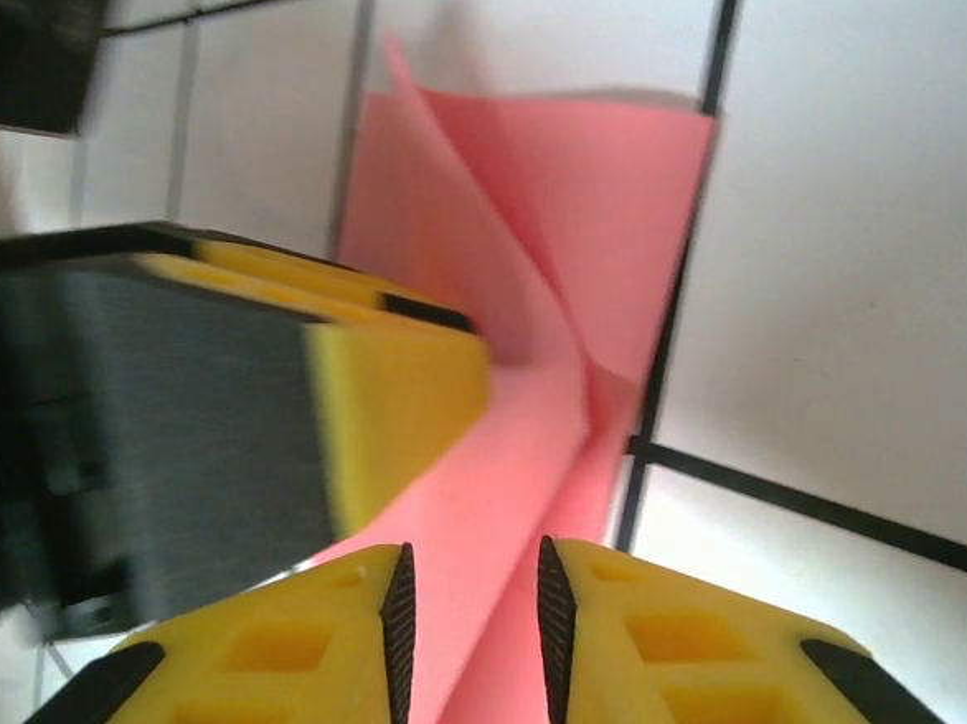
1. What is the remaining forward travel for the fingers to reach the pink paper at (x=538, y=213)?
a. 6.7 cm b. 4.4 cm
a. 6.7 cm
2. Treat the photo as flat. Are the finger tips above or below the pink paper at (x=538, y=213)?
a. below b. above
a. below
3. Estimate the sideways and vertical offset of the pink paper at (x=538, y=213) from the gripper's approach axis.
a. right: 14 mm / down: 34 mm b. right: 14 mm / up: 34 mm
b. right: 14 mm / up: 34 mm
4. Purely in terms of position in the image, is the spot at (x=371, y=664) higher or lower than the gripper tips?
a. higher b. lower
b. lower
